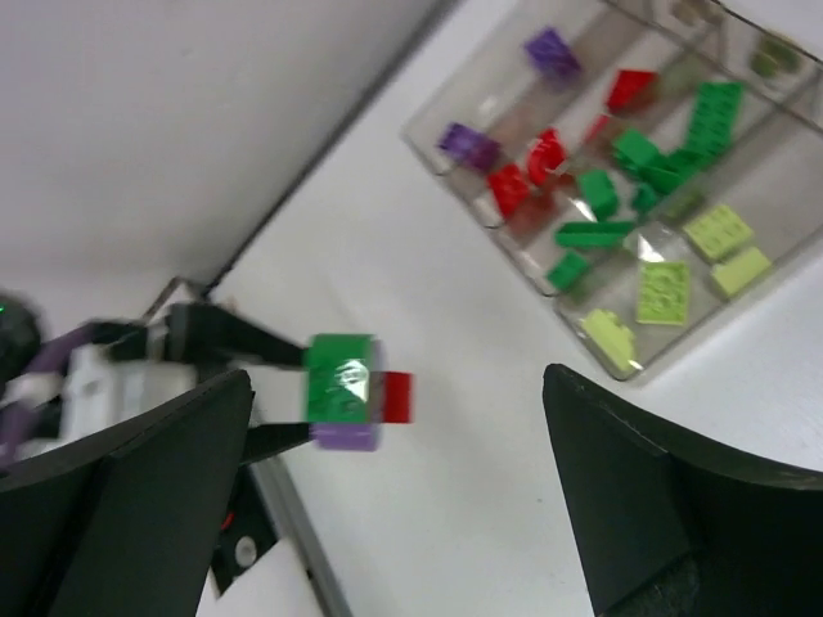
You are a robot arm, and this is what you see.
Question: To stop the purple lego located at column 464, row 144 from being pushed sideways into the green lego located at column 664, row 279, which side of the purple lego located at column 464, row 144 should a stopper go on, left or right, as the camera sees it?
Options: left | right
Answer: right

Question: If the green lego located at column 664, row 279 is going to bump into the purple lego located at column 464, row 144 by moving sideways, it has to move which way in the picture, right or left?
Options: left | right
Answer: left

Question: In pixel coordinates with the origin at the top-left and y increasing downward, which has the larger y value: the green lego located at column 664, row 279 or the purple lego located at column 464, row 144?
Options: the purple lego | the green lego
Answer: the green lego

